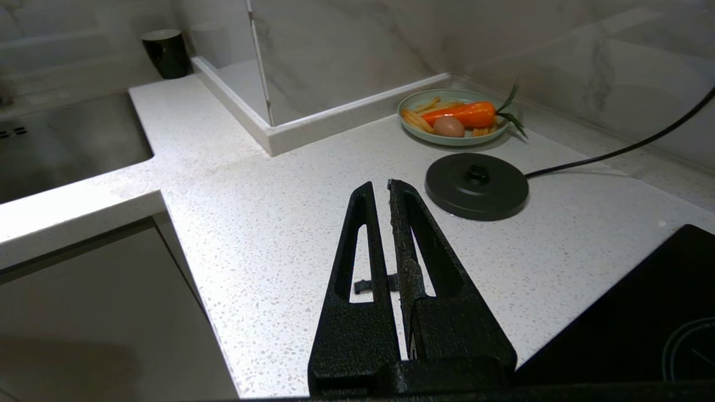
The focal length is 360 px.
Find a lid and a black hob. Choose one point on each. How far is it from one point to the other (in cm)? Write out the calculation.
Lid: at (475, 183), depth ≈ 49.4 cm
Black hob: at (639, 339), depth ≈ 32.4 cm
Offset across the image ≈ 17.9 cm
Depth offset = 49.4 - 32.4 = 17.0 cm
Total distance = √(offset across the image² + depth offset²) = √(17.9² + 17.0²) = 24.7 cm
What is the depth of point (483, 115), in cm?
60.0
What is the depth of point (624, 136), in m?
0.535
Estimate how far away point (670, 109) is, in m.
0.475
